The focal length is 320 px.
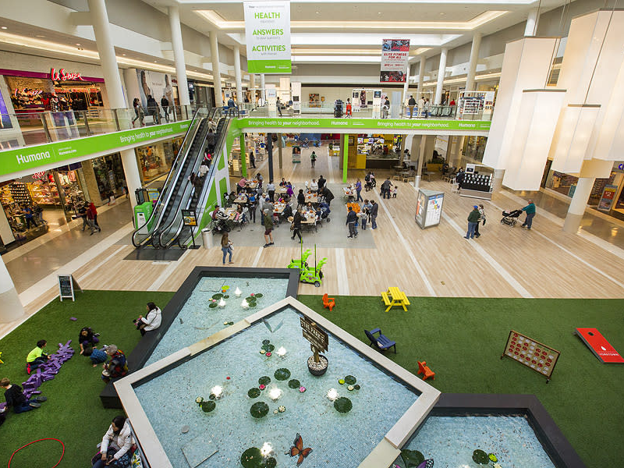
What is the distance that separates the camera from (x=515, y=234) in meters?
13.1

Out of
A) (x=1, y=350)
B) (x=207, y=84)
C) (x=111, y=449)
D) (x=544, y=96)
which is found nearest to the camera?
(x=544, y=96)

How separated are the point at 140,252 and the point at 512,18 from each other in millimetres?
22231

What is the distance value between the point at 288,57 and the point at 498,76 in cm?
1875

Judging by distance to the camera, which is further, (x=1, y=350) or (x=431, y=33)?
(x=431, y=33)

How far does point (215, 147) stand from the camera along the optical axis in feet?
50.5

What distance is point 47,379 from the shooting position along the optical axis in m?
6.48

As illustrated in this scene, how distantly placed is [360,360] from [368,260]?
190 inches

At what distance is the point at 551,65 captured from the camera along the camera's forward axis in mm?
3492

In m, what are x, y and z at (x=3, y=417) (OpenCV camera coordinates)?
(-5.30, 3.16, 5.67)

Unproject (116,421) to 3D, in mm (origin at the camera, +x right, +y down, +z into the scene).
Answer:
(-2981, 2868, 5011)

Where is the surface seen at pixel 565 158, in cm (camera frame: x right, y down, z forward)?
(282, -84, 357)

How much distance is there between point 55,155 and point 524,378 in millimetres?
12502

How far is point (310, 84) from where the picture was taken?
1604 inches

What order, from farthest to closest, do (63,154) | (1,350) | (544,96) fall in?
(63,154)
(1,350)
(544,96)

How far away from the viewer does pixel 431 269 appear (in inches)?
410

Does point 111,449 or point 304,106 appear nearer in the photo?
point 111,449

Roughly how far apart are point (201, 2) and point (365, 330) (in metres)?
17.6

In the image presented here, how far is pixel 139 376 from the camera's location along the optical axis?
6061 millimetres

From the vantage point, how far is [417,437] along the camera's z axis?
5309 mm

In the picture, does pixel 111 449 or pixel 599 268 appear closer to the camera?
pixel 111 449

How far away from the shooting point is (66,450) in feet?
17.2

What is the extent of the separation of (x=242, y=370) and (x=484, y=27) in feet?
77.0
